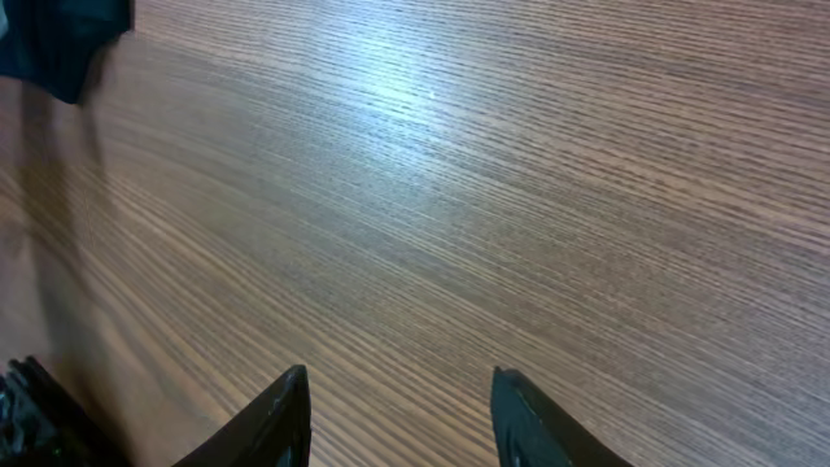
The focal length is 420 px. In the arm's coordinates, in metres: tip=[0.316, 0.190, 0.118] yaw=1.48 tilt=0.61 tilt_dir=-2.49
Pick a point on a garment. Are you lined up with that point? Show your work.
Garment: pixel (53, 39)
Going straight down, the gripper lands at: (521, 303)
Error right in the picture: about -0.388 m
Error up in the picture: about 0.199 m
Picture right, in the arm's axes = (cos(yaw), sin(yaw)) = (cos(1.48), sin(1.48)) = (0.091, 0.996)
Picture up, in the arm's axes = (-sin(yaw), cos(yaw)) = (-0.996, 0.091)
Move = error right * picture right + error up * picture up = -0.388 * (0.091, 0.996) + 0.199 * (-0.996, 0.091) = (-0.234, -0.368) m
Goal = tip + move = (0.316, 0.190) + (-0.234, -0.368) = (0.082, -0.178) m
Distance to move = sqrt((-0.234)^2 + (-0.368)^2) = 0.436 m
Lined up (within 0.02 m)? 0.436 >= 0.02, so no
